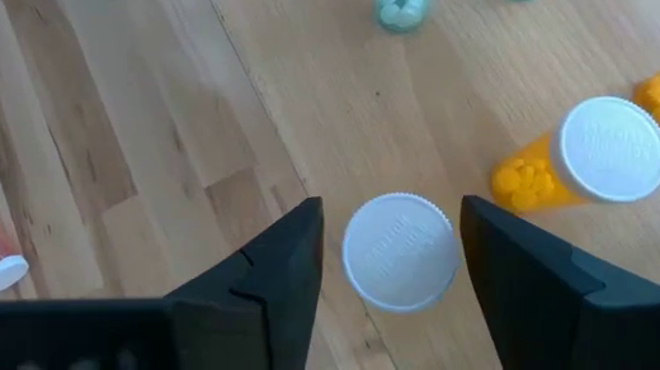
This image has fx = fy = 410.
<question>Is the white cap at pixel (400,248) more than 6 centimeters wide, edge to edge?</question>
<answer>No.</answer>
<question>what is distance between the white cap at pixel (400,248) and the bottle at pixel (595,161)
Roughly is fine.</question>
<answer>Approximately 5 centimeters.</answer>
